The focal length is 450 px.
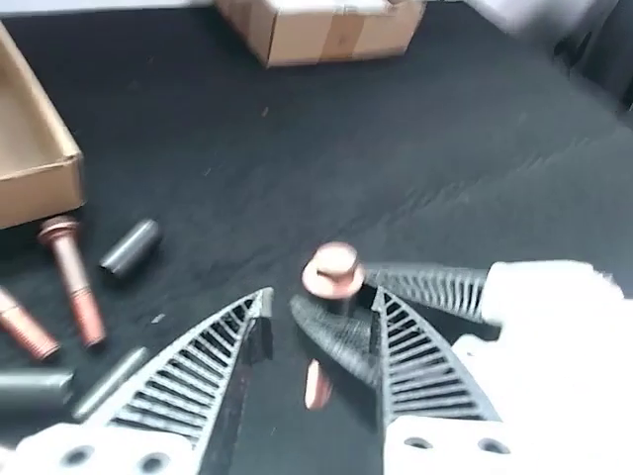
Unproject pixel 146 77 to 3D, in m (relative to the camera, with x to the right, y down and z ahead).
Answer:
(-0.143, -0.138, 0.407)

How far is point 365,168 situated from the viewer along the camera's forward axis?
40.3 cm

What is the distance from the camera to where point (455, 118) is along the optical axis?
0.493 m

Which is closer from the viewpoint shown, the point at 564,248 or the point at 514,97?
the point at 564,248

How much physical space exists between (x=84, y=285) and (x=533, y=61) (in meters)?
0.646

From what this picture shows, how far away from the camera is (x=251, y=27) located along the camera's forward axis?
1.530 ft

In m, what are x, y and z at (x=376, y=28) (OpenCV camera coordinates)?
(0.080, -0.232, 0.515)

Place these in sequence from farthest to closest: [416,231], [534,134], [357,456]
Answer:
1. [534,134]
2. [416,231]
3. [357,456]

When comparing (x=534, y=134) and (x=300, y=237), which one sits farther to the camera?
(x=534, y=134)

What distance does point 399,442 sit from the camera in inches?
2.78

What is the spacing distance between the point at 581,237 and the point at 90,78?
18.20 inches

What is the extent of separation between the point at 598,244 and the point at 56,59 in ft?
1.686

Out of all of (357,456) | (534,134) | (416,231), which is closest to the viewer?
(357,456)

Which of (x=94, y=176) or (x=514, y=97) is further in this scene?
(x=514, y=97)

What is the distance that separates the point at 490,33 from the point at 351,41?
0.913 ft

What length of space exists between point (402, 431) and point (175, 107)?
1.233 feet

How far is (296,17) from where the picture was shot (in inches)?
17.57

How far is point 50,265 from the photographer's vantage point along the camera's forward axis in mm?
272

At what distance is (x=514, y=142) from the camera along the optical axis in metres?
0.494

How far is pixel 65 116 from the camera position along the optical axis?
0.351m

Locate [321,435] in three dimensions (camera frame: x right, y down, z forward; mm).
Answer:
(9, 115, 254)

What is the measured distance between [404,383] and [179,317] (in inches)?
8.35

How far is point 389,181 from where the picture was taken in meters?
0.401
